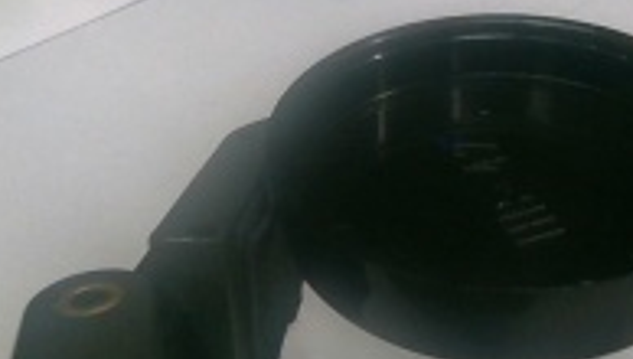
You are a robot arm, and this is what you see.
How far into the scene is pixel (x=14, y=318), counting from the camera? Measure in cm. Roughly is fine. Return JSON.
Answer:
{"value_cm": 16}
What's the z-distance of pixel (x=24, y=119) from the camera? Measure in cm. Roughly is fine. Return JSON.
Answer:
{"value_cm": 19}
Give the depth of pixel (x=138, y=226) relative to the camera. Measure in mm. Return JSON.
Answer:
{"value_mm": 170}
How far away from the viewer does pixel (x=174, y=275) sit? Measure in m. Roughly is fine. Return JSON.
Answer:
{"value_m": 0.07}
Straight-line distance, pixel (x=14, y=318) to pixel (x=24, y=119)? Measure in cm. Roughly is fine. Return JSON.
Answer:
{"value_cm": 5}
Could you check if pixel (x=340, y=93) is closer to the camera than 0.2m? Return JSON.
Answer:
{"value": true}
